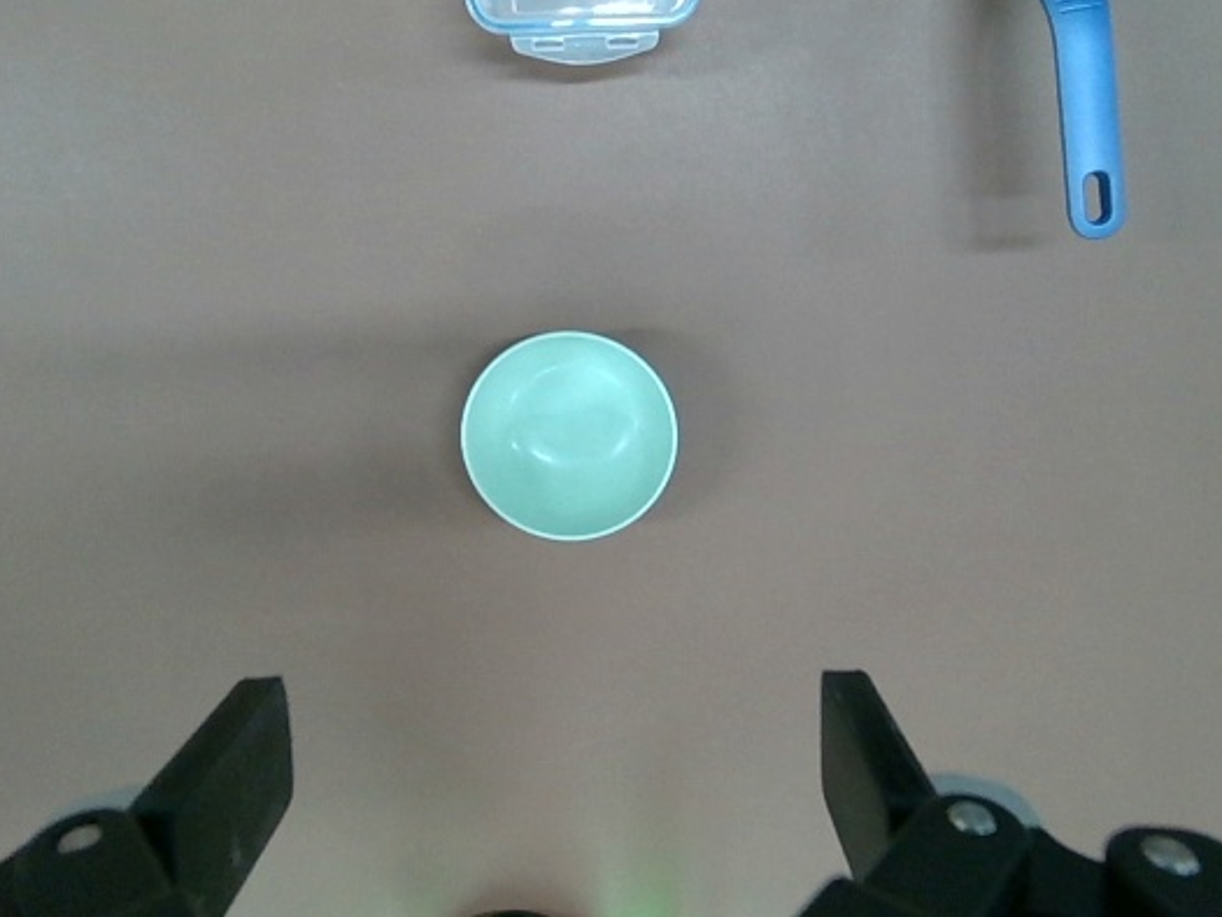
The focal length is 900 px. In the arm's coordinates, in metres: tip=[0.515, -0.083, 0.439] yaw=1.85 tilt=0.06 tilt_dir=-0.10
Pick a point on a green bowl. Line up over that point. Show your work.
Green bowl: pixel (571, 422)
Where the gripper would land: (607, 342)
Gap right in the picture ≈ -0.025 m
Gap up in the picture ≈ -0.057 m
Picture right, in the arm's axes = (cos(yaw), sin(yaw)) = (cos(1.85), sin(1.85)) = (-0.276, 0.961)
Picture up, in the arm's axes = (-sin(yaw), cos(yaw)) = (-0.961, -0.276)
Move = gap right * picture right + gap up * picture up = -0.025 * (-0.276, 0.961) + (-0.057) * (-0.961, -0.276) = (0.062, -0.008) m
Goal = tip + move = (0.515, -0.083) + (0.062, -0.008) = (0.577, -0.091) m
Distance to move = sqrt(0.062^2 + (-0.008)^2) = 0.063 m
Already lined up (within 0.02 m)? 0.063 >= 0.02, so no
